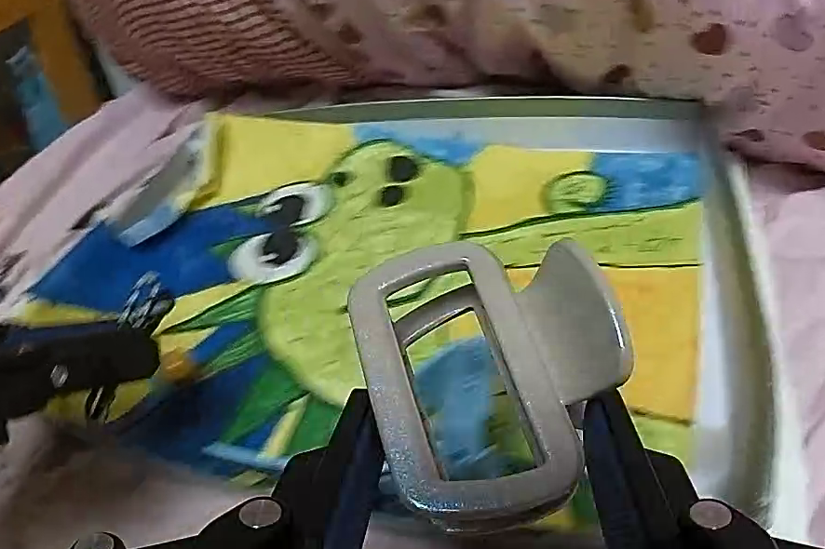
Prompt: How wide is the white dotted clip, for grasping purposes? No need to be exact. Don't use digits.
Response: five centimetres

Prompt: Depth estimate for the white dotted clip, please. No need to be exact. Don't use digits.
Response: eleven centimetres

